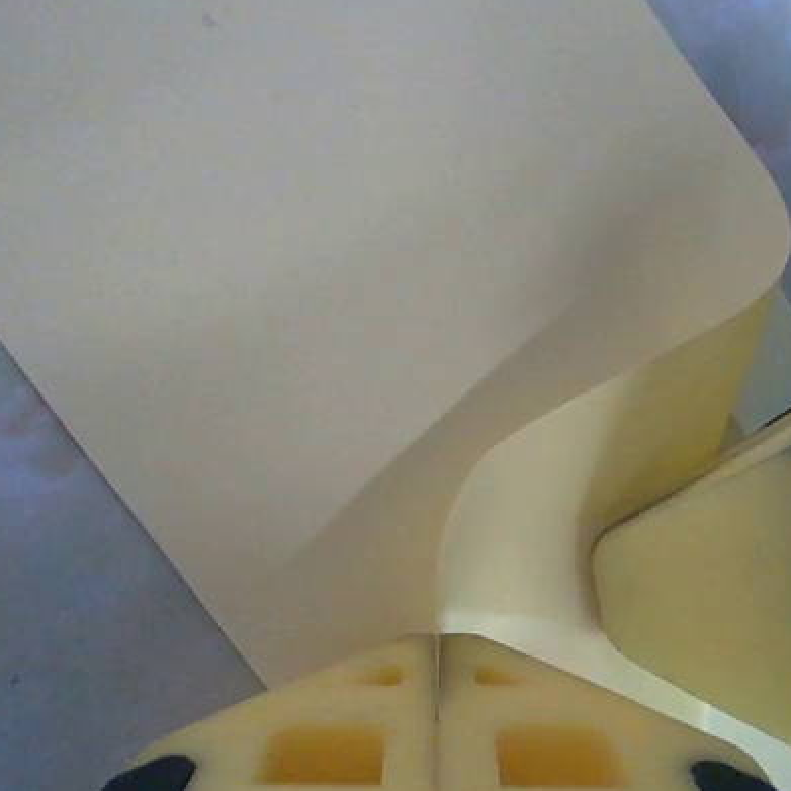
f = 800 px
<question>the move, not forward, that aims the claw at the paper near (314, 189)? In metres, please.</question>
<answer>left by 0.02, up by 0.05</answer>
<question>Range to the paper near (314, 189)? In metres, please. Digits only.</question>
<answer>0.10</answer>
